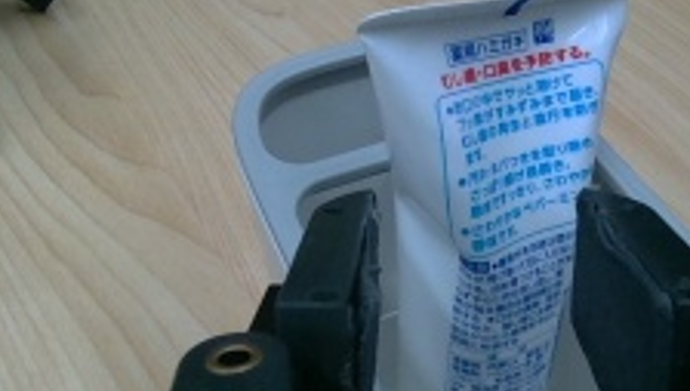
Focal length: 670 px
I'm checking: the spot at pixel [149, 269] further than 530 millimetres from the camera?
no
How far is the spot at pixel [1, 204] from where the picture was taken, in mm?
roughly 286 millimetres
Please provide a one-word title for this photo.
Grasping
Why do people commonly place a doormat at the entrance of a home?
A doormat allows people to wipe dirt and moisture from their shoes before entering.
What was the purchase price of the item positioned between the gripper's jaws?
The photo cannot show that.
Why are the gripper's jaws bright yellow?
They are black, not yellow.
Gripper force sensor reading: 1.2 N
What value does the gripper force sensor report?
It reports 1.2 N.
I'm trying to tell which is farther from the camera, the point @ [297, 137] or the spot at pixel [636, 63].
the spot at pixel [636, 63]
